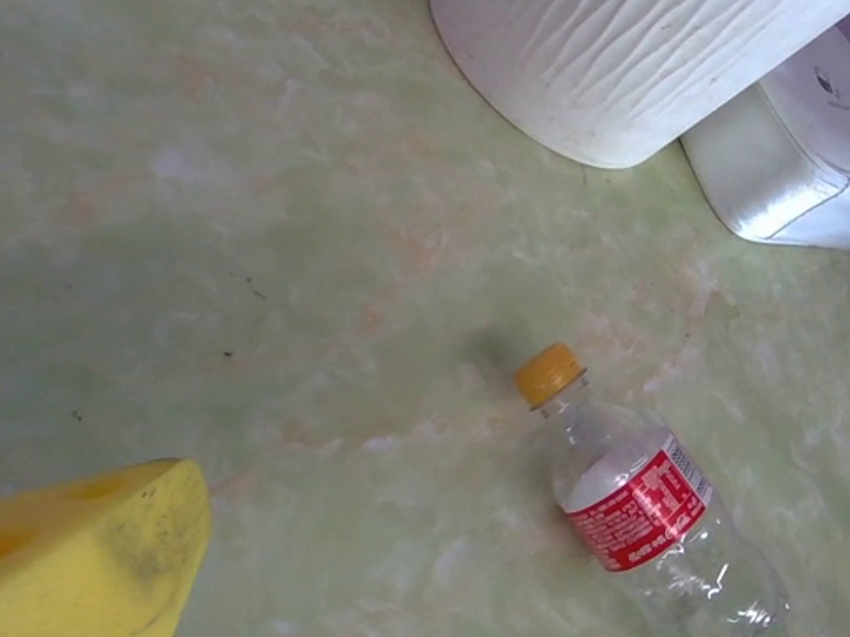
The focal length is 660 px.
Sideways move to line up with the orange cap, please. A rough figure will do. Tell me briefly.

I'd say 1 centimeter right.

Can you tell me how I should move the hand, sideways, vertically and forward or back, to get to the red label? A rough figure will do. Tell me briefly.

It's 5 centimeters right, 15 centimeters down and 11 centimeters forward.

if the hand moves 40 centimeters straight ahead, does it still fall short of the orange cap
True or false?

false

